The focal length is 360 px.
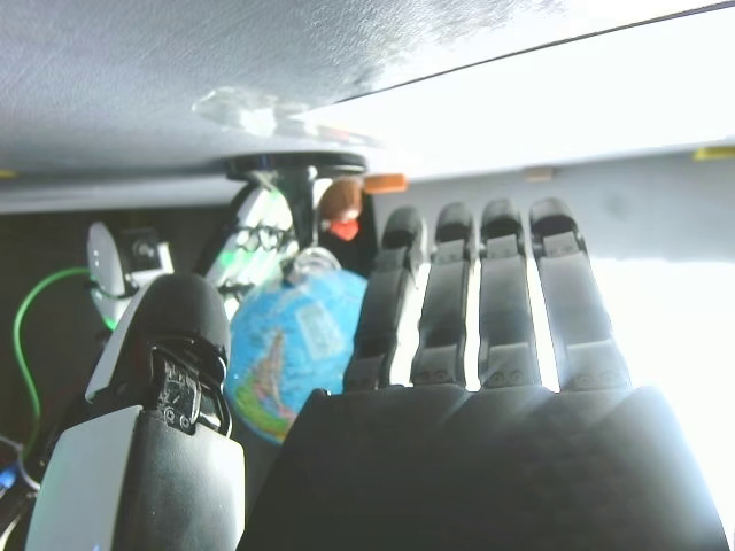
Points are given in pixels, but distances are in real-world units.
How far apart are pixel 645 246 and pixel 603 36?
0.463 m

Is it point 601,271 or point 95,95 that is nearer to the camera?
point 95,95

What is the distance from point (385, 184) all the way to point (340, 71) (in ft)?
1.063

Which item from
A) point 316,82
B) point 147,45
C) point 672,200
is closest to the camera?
point 147,45

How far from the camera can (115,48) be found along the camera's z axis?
0.249 feet

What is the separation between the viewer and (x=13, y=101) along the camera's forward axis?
3.98 inches

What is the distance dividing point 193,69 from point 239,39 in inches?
0.89

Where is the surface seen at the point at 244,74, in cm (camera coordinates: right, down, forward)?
(-4.0, -5.6, 9.7)

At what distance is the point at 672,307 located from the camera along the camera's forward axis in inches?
18.37

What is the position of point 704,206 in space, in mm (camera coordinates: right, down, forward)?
(365, -84, 404)

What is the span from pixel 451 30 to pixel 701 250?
1.641ft

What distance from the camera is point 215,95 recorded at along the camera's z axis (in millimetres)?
111

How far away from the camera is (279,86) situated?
0.110 m

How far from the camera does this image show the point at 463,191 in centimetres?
57.5

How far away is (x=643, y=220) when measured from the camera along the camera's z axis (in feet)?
1.470

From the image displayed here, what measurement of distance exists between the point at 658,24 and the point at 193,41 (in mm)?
108

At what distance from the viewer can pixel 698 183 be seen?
397 millimetres

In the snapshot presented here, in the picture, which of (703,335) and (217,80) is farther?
(703,335)

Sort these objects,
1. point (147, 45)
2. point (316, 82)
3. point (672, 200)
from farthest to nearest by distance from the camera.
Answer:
point (672, 200) > point (316, 82) > point (147, 45)

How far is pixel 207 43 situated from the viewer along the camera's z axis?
0.078 metres

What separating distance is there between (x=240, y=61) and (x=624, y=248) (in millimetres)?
521

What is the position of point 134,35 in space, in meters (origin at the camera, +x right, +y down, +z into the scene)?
(-0.052, -0.050, 0.071)

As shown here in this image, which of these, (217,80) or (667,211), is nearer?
(217,80)
